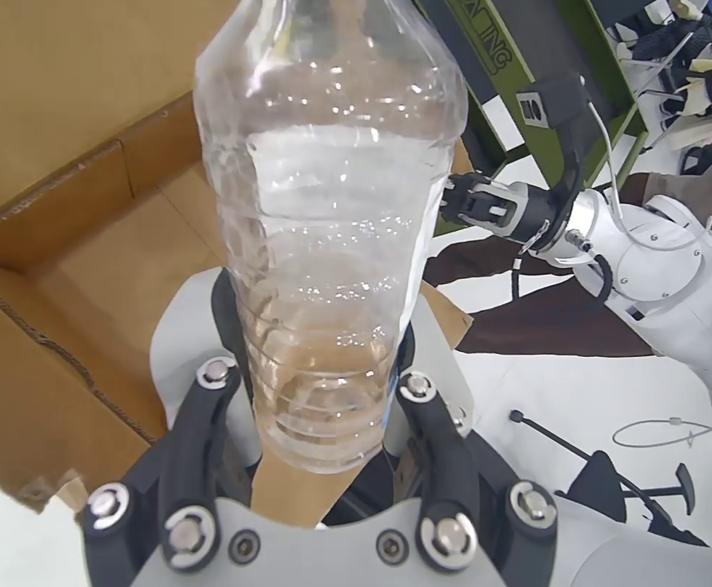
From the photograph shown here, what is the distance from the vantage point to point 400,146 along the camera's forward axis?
7.0 centimetres

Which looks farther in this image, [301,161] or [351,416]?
[351,416]

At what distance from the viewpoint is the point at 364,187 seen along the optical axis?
72mm

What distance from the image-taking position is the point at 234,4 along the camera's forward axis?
29.1 centimetres

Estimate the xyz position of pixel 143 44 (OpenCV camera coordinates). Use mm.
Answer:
(-163, -194, 249)

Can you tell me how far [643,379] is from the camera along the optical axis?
7.418 ft

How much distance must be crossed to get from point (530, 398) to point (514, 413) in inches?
6.25

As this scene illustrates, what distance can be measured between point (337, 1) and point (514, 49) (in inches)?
24.65

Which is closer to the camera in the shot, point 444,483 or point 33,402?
point 444,483

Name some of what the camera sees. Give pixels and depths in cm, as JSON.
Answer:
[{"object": "box", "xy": [16, 322], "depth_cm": 19.5}, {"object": "bottle", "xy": [329, 205], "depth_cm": 7.2}]

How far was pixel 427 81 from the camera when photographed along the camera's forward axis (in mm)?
68

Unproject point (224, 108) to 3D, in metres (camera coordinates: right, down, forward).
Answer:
(-0.026, -0.037, 0.066)

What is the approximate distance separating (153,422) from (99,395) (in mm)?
63

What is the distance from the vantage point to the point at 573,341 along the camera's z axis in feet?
2.617

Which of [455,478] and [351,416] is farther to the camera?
[351,416]

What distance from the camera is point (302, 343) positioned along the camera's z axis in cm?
9.2

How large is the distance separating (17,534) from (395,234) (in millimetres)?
529

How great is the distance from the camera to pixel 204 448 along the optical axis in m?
0.068
